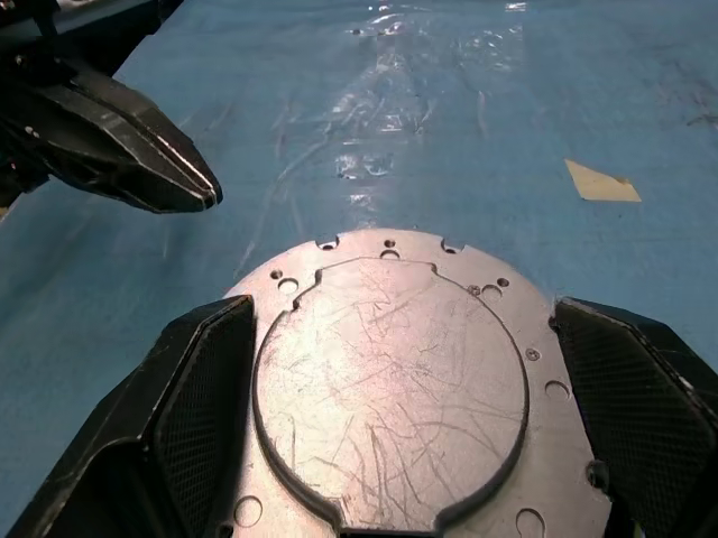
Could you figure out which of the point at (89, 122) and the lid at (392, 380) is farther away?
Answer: The point at (89, 122) is further away.
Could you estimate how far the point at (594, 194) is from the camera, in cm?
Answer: Estimated at 19.1 centimeters.
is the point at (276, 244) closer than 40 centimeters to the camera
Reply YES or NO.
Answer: YES
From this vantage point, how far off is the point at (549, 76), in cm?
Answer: 25.9 centimeters from the camera.
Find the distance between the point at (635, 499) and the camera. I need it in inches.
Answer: Its depth is about 2.7 inches.
